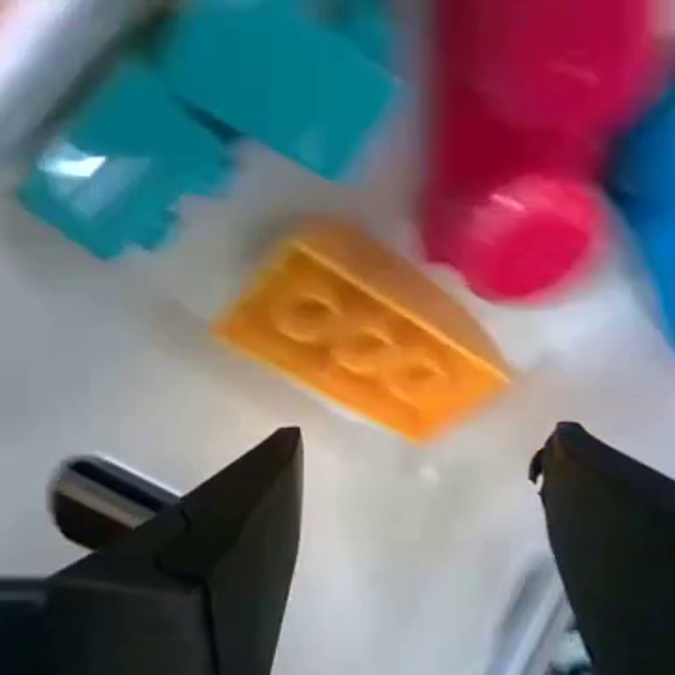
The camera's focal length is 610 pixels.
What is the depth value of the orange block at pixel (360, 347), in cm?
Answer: 13.5cm
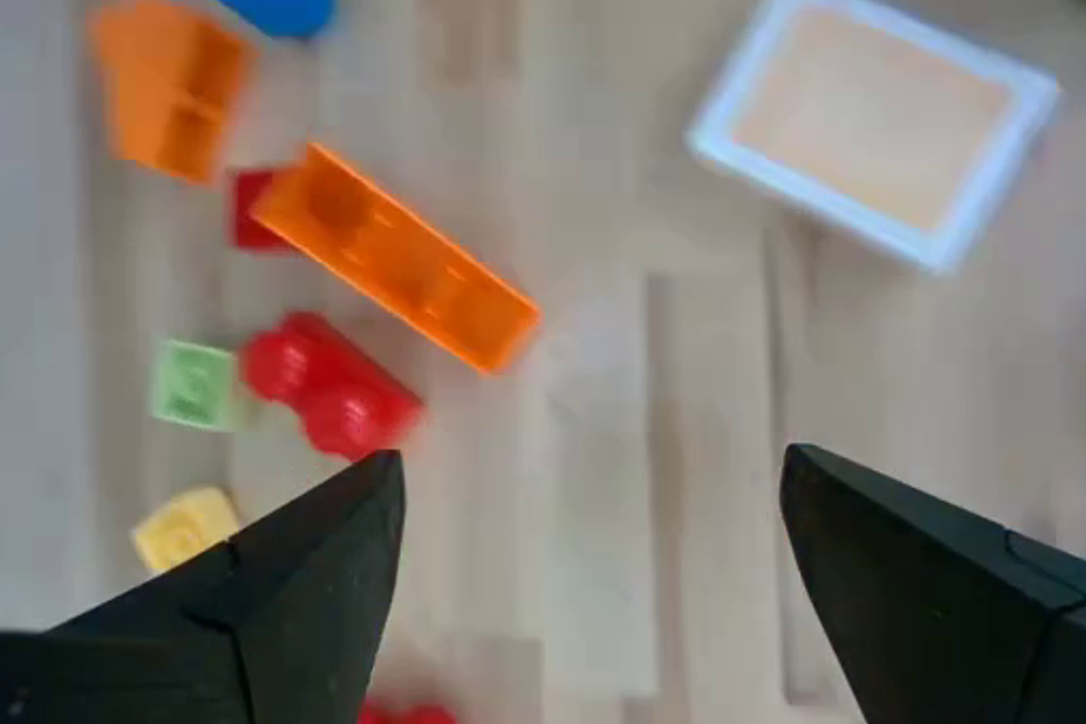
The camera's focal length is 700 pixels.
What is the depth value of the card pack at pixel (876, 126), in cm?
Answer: 21.9cm
